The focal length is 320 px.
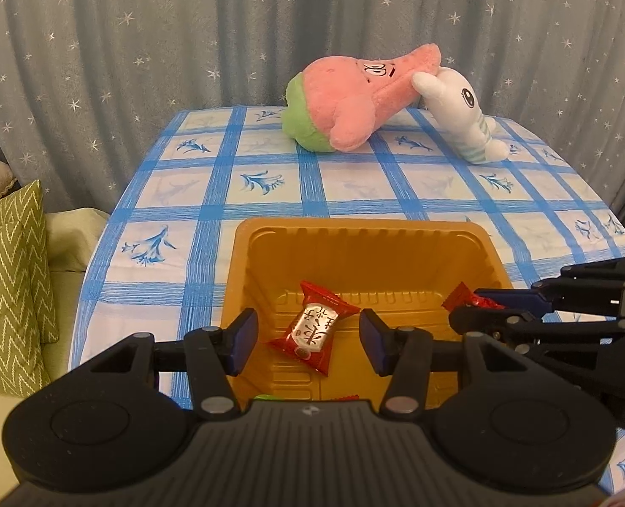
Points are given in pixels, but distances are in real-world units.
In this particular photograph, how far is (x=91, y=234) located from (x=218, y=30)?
1.735ft

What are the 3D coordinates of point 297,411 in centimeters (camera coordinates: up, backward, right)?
(-3.3, -6.0, -0.3)

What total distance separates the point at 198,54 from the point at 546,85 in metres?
0.876

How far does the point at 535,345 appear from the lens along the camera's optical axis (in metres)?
0.108

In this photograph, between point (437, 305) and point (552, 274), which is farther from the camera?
point (552, 274)

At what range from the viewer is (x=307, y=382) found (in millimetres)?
227

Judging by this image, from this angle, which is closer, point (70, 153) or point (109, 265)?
point (109, 265)

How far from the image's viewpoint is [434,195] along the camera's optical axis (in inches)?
15.15

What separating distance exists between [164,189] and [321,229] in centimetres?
24.4

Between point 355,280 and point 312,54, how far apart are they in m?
0.551

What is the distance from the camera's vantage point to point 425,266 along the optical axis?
270 mm

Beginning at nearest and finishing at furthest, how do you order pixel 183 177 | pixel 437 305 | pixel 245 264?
pixel 245 264, pixel 437 305, pixel 183 177

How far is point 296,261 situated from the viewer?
10.19 inches

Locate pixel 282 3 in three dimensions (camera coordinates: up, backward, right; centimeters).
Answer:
(47.9, -46.3, -5.6)

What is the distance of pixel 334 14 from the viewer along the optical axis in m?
0.533

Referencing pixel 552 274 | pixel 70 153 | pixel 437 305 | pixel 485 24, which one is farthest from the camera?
pixel 70 153

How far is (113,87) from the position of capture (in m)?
0.515

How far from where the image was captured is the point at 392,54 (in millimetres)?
502

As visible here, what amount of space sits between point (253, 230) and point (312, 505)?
8.45 inches

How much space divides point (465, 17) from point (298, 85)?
43.7 cm

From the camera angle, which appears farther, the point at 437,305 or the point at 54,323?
the point at 54,323

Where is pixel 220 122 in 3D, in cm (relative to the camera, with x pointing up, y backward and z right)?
(23.4, -51.1, -16.5)

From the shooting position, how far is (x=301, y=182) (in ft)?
1.274
